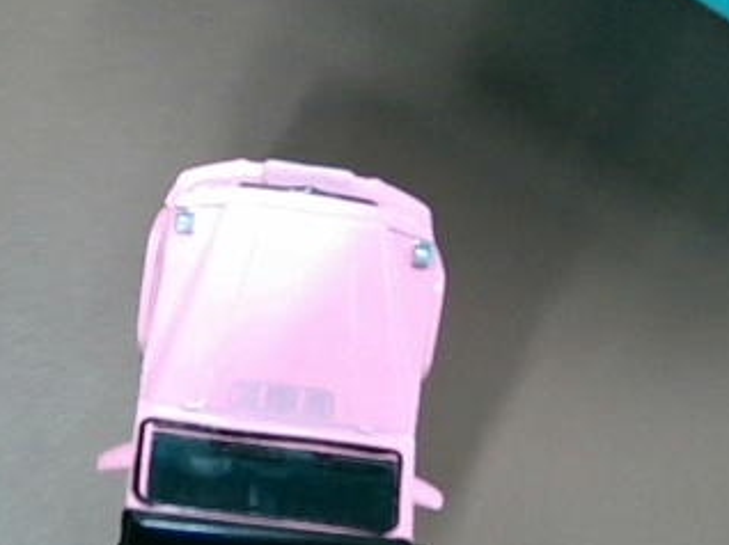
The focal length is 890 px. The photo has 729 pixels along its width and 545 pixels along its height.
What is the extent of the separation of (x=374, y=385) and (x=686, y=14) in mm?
129

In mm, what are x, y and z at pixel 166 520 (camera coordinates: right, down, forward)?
(-30, 37, 130)

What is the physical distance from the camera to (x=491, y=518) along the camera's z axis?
0.738ft

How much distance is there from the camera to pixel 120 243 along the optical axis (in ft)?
0.685

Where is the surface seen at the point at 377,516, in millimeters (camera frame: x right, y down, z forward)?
(2, 38, 137)

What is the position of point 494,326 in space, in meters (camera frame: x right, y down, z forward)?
(0.031, 0.013, 0.217)

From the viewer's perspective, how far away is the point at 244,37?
204 millimetres

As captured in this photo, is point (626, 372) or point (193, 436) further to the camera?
point (626, 372)

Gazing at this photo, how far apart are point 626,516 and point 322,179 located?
5.29 inches

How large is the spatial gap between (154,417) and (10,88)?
10.6 cm

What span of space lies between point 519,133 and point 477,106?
1.2 cm

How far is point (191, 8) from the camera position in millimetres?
202

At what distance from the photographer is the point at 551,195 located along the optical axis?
0.214 metres

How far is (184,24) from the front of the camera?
0.202 meters

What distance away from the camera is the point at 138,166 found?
0.206m

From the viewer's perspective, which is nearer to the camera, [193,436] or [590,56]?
[193,436]

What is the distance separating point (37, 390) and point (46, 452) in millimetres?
16

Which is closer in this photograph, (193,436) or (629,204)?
(193,436)

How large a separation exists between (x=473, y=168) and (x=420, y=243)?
74mm

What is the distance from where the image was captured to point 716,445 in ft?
0.740

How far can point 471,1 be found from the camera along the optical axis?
0.679 feet
